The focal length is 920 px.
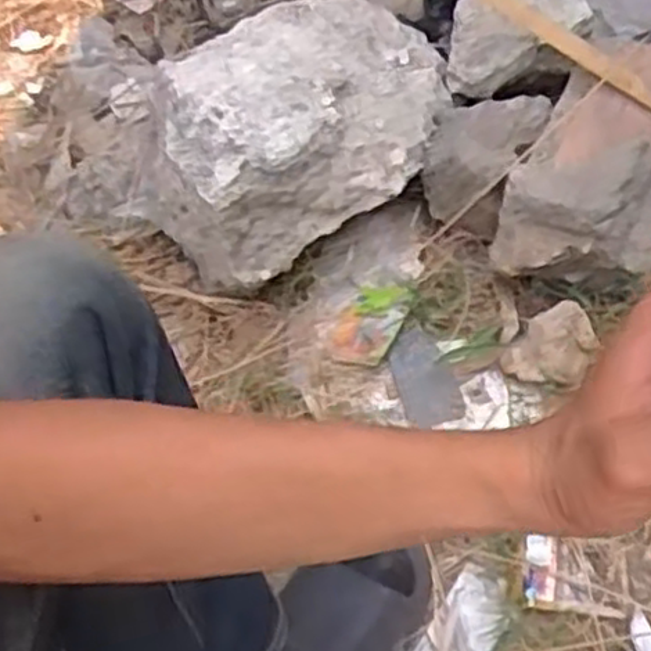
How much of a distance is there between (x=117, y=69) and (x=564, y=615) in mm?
848

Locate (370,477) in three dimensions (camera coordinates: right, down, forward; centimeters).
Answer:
(1.9, 6.0, 36.4)

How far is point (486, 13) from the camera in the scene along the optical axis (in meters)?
1.00

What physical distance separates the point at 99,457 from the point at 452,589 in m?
0.53

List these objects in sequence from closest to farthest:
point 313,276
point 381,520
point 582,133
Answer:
1. point 381,520
2. point 582,133
3. point 313,276

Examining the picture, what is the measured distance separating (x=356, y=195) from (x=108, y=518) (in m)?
0.60

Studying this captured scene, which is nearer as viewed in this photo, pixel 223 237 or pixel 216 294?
pixel 223 237

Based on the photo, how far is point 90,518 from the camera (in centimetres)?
38.1

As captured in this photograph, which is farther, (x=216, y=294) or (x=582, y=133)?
(x=216, y=294)

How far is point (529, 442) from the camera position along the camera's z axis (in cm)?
34.1

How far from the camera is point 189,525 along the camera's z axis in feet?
1.24

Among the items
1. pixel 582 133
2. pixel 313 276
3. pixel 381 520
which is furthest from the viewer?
pixel 313 276

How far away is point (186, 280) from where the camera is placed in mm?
1053

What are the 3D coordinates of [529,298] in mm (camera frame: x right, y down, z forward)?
(218, -29, 958)

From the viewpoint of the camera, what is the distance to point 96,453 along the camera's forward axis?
15.00 inches

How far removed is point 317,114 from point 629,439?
0.65m

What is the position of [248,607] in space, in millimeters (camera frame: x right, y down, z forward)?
(-53, 199, 662)

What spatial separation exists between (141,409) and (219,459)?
1.79 inches

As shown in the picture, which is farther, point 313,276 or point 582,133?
point 313,276

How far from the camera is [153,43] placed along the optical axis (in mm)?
1219

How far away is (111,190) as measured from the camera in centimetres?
104.8

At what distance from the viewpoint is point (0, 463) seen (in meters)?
0.38

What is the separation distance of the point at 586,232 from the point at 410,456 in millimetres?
563
